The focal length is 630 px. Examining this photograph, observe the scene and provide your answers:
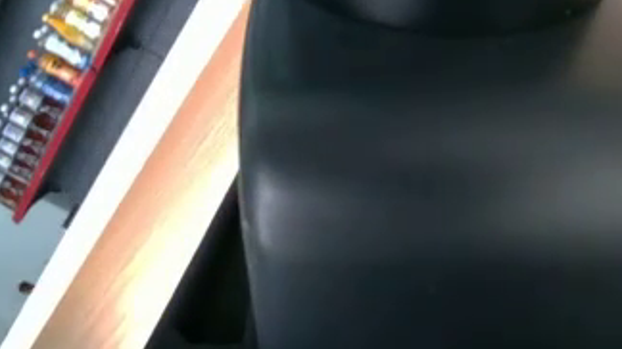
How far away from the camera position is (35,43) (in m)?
2.145

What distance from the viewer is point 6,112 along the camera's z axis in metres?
2.253

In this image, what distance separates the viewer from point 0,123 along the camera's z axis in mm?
2273

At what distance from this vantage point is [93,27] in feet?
6.750

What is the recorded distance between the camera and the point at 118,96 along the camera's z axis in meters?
2.269

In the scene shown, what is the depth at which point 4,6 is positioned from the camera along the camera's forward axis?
2.119 meters

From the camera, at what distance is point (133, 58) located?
7.187 ft

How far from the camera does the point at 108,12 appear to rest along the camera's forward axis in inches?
79.44
